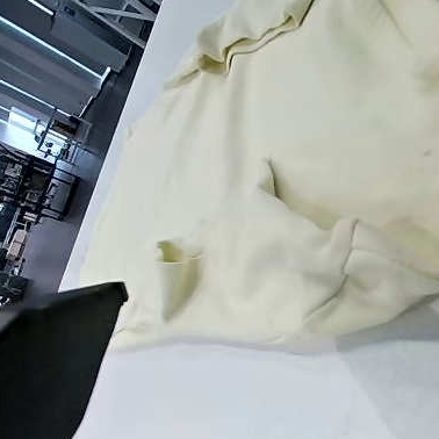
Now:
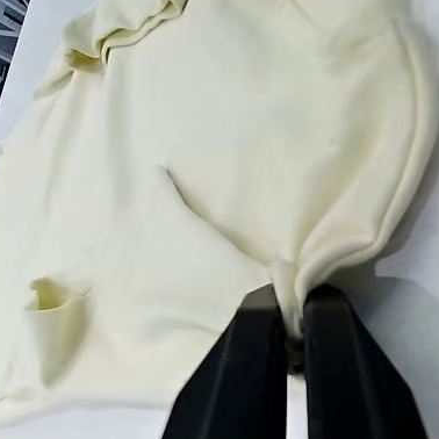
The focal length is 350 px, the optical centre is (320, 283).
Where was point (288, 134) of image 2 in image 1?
[370, 150]
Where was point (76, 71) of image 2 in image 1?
[203, 71]
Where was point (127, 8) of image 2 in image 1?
[252, 20]
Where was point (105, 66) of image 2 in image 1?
[228, 69]
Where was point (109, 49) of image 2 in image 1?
[233, 55]
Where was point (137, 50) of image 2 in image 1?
[256, 57]
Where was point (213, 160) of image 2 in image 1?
[305, 165]
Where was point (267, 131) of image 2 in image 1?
[353, 146]
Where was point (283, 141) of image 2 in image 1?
[365, 156]
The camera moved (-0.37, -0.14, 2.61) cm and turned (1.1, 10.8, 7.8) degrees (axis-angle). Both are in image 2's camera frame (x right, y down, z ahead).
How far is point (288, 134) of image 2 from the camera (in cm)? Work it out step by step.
In image 1: (370, 150)
Lens distortion: small
With the camera's turn undone = (370, 150) rotated by (-1.1, -10.8, -7.8) degrees = (286, 157)
Parallax in y = 157 - 134 = 23 px
Pixels from centre = 157 - 283 = -126 px
Depth = (focal length * move down - pixels from centre * move ahead) / parallax = (350 * (-0.14) - (-126) * 2.61) / 23 = (-49 - (-328.86)) / 23 = 279.86 / 23 = 12.2 cm
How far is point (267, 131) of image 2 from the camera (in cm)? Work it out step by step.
In image 1: (353, 146)
Lens distortion: small
With the camera's turn undone = (353, 146) rotated by (-1.1, -10.8, -7.8) degrees = (269, 154)
Parallax in y = 154 - 131 = 23 px
Pixels from centre = 154 - 283 = -129 px
Depth = (focal length * move down - pixels from centre * move ahead) / parallax = (350 * (-0.14) - (-129) * 2.61) / 23 = (-49 - (-336.69)) / 23 = 287.69 / 23 = 12.5 cm
